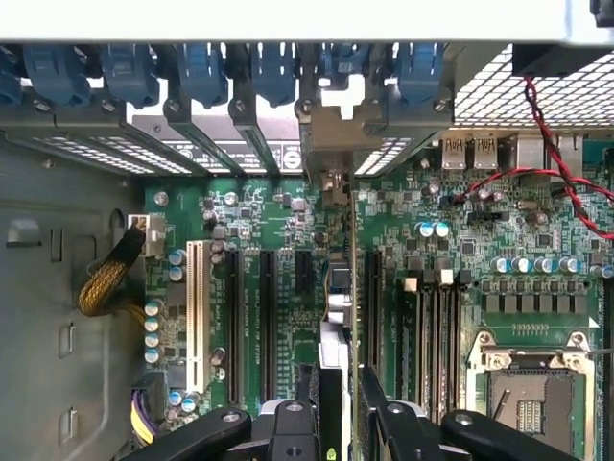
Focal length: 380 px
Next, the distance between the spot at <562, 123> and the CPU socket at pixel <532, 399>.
15.8 cm
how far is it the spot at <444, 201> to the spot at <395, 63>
12.7 cm
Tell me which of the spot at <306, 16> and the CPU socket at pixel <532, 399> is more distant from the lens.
The CPU socket at pixel <532, 399>
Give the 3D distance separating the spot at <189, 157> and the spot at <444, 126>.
11.3 cm
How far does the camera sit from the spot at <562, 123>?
18.6 cm
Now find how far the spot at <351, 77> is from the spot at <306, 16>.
4.4 cm
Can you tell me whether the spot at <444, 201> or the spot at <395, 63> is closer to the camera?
The spot at <395, 63>
